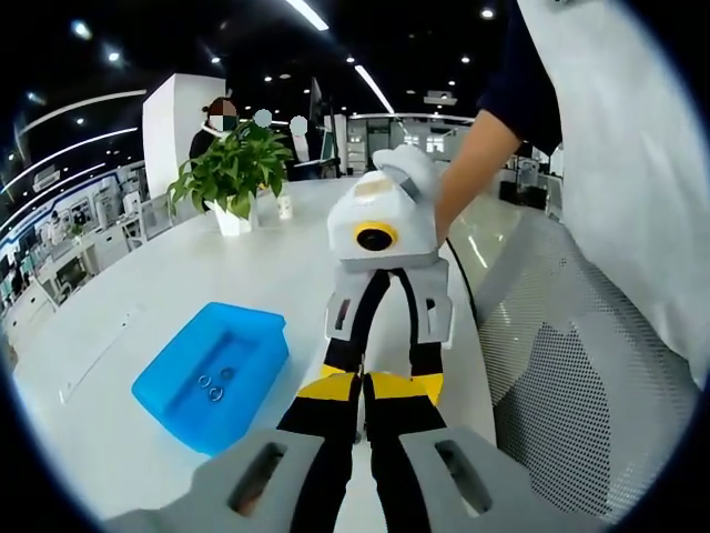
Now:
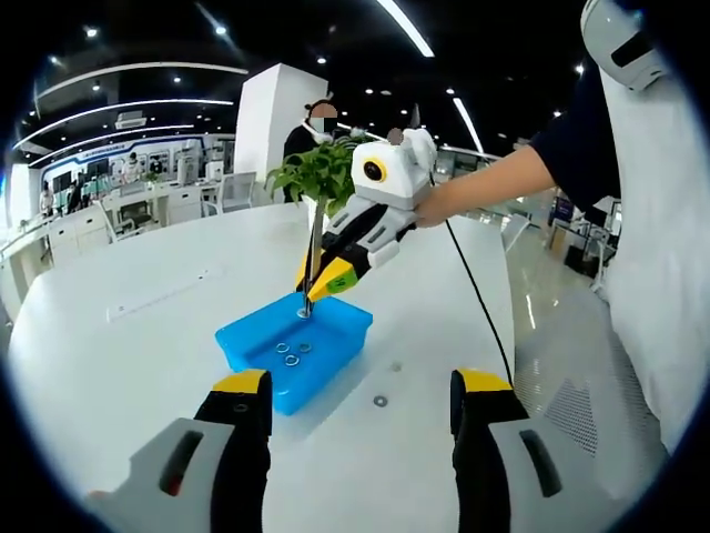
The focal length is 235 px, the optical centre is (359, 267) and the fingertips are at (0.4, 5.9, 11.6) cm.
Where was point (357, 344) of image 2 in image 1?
[281, 350]
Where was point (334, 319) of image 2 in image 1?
[248, 330]
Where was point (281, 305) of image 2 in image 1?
[190, 333]
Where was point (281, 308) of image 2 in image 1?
[191, 336]
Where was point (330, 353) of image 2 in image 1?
[253, 370]
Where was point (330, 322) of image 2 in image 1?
[246, 335]
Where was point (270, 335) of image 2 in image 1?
[190, 371]
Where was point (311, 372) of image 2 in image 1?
[236, 399]
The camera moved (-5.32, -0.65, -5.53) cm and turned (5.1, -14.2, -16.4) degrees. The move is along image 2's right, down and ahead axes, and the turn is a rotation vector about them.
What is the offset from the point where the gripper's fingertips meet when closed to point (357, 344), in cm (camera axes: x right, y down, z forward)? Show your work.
Match in image 1: (281, 350)
Lens distortion: too large to triangulate
Estimated depth ~ 29.3 cm
Right of the camera ~ -0.2 cm
Down from the camera ~ 10.0 cm
From the fingertips = (right, down, depth) - fingertips = (-0.2, 10.0, 29.3) - (0.4, 5.9, 11.6) = (-0.6, 4.1, 17.7) cm
Is that point where the fingertips would close? no
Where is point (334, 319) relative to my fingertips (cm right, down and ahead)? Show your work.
Match in image 1: (248, 330)
Lens distortion: too large to triangulate
Estimated depth ~ 33.3 cm
Right of the camera ~ -3.7 cm
Down from the camera ~ 7.5 cm
From the fingertips = (right, down, depth) - fingertips = (-3.7, 7.5, 33.3) - (0.4, 5.9, 11.6) = (-4.1, 1.6, 21.7) cm
Is that point where the fingertips would close? no
